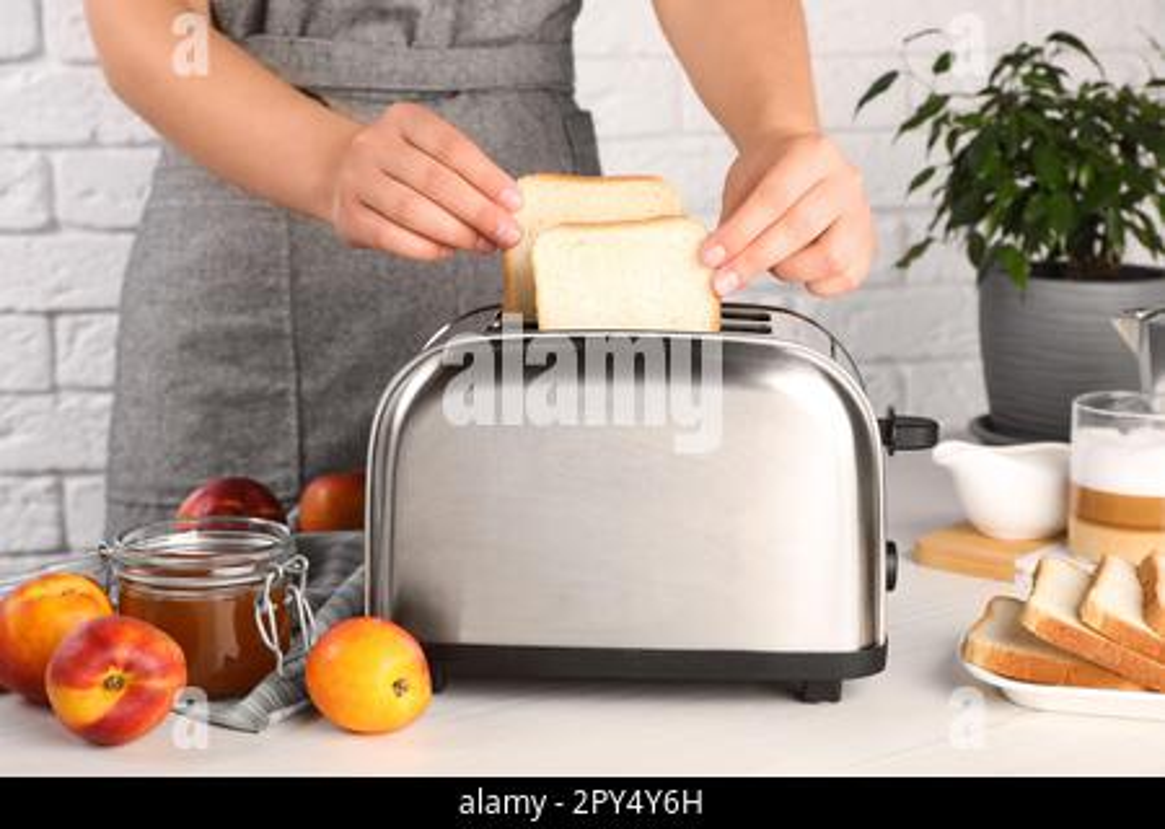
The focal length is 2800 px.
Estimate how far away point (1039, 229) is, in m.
2.053
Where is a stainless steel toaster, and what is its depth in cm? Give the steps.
Position in the image: (635, 501)
Edge pixels: (371, 490), (884, 516)
Size in pixels = √((884 − 371)² + (516 − 490)²) = 514 px
Physical size ≈ 25.8 cm
Depth = focal length × physical size / size in pixels = 2800 × 25.8 / 514 = 140.5 cm
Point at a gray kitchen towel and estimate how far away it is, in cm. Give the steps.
Position in the image: (327, 607)
Edge pixels: (234, 729), (361, 534)
Size in pixels = √((361 − 234)² + (729 − 534)²) = 233 px
Physical size ≈ 12.9 cm
Depth = focal length × physical size / size in pixels = 2800 × 12.9 / 233 = 155.0 cm
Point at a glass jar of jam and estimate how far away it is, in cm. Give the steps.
Position in the image: (216, 594)
Edge pixels: (117, 540), (309, 646)
Size in pixels = √((309 − 117)² + (646 − 540)²) = 219 px
Physical size ≈ 11.2 cm
Depth = focal length × physical size / size in pixels = 2800 × 11.2 / 219 = 143.2 cm
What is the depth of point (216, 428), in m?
1.942
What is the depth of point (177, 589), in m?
1.421
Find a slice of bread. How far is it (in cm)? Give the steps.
Position in the image: (576, 208)
Edge pixels: (503, 262), (656, 177)
Size in pixels = √((656 − 503)² + (262 − 177)²) = 175 px
Physical size ≈ 9.5 cm
Depth = focal length × physical size / size in pixels = 2800 × 9.5 / 175 = 152.0 cm
